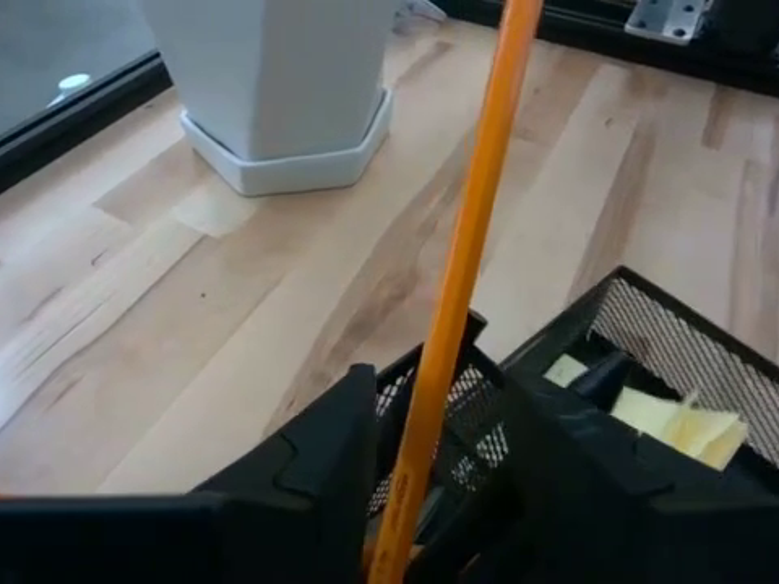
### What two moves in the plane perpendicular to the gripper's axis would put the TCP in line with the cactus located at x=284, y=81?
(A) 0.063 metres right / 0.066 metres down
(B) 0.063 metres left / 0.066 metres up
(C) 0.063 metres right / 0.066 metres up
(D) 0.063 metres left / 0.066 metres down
(B)

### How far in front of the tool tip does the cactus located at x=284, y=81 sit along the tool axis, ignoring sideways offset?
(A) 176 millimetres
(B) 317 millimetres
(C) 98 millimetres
(A)

